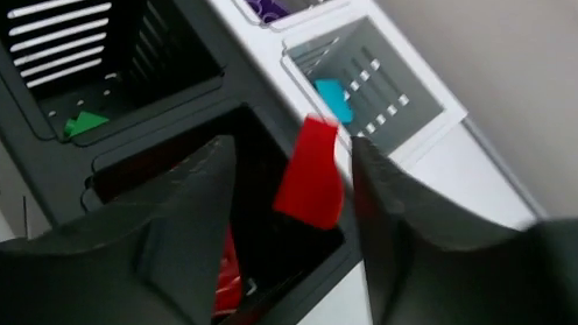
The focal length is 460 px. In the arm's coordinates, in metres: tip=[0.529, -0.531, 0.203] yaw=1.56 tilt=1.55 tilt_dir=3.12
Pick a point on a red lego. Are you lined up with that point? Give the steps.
Red lego: pixel (308, 172)
Going straight down, the gripper lands at: (241, 199)
Gap right in the image ~ 0.009 m
Gap up in the image ~ -0.006 m, ignoring height (the point only appears above the landing spot because of the viewpoint)
Image right, in the arm's axes = (cos(yaw), sin(yaw)) = (cos(1.56), sin(1.56)) = (0.011, 1.000)
Image up, in the arm's axes = (-sin(yaw), cos(yaw)) = (-1.000, 0.011)
Move = gap right * image right + gap up * image up = 0.009 * (0.011, 1.000) + (-0.006) * (-1.000, 0.011) = (0.006, 0.009) m
New position = tip + move = (0.529, -0.531) + (0.006, 0.009) = (0.535, -0.522) m
Distance to move = sqrt(0.006**2 + 0.009**2) = 0.011 m
Lined up (within 0.02 m)? 0.011 < 0.02, so yes
